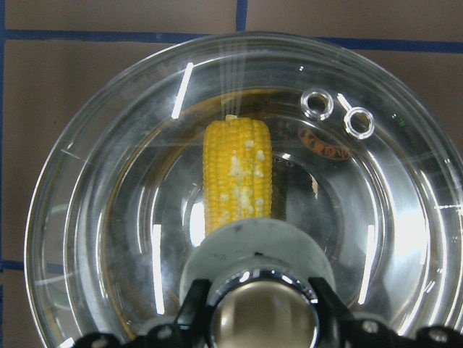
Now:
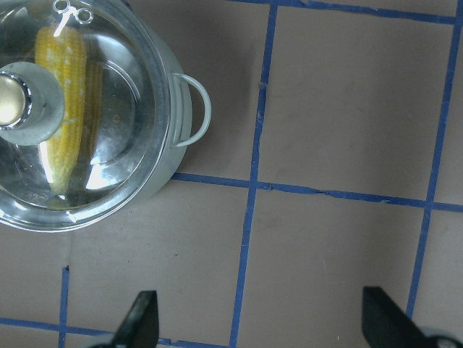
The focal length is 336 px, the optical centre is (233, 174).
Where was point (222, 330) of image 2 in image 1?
out of view
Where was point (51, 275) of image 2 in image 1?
out of view
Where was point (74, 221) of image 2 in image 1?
out of view
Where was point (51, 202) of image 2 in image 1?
out of view
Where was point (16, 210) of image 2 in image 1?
out of view
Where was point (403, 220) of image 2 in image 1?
out of view
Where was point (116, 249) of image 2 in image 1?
out of view
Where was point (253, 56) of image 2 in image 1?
out of view
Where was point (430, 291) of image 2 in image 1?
out of view
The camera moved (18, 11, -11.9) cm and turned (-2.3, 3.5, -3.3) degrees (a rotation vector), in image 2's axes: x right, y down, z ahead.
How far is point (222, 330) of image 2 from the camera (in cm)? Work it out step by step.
Same point in image 1: out of view, so can't triangulate
Estimated depth ≈ 47.4 cm
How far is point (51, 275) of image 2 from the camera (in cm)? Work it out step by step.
Same point in image 1: out of view, so can't triangulate
Estimated depth ≈ 47.4 cm
